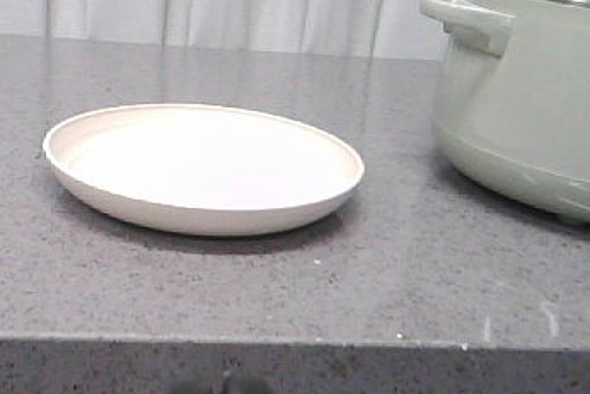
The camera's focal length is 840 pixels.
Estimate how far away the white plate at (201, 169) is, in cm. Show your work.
Real size ≈ 18.8 cm
Opposite edges: (53, 169), (364, 169)
Apparent size = 364 - 53 = 311 px
Distance from the camera = focal length * real size / apparent size = 840 * 18.8 / 311 = 50.8 cm
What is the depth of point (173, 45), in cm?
96.8
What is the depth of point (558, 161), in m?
0.490
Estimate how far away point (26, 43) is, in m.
0.892
